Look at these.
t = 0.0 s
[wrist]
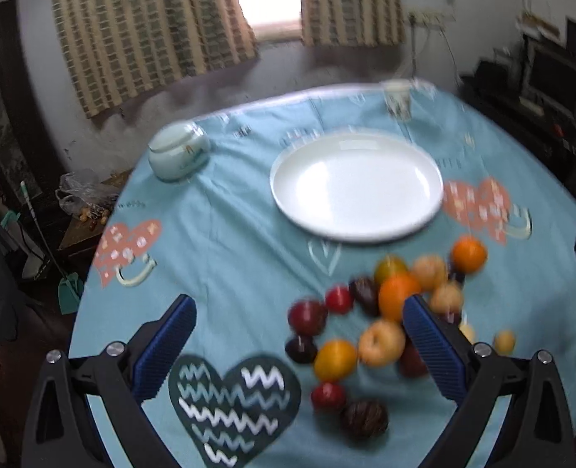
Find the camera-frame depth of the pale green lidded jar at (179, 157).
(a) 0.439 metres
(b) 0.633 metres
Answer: a
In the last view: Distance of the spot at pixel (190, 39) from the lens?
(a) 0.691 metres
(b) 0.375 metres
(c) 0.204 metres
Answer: a
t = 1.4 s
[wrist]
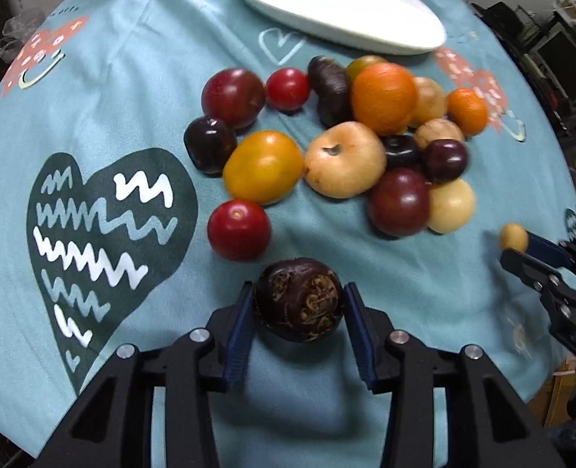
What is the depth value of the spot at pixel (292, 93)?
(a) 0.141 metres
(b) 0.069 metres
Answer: a
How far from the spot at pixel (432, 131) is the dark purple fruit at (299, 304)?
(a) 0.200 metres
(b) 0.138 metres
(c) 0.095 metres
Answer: b
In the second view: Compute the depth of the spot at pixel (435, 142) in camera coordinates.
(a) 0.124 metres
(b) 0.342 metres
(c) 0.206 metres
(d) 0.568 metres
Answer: a
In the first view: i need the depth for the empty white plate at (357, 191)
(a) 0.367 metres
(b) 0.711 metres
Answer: a
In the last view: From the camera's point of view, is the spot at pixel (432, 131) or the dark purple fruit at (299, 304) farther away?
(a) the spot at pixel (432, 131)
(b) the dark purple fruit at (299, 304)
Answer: a
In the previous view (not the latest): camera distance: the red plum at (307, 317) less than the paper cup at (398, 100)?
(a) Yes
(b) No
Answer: a
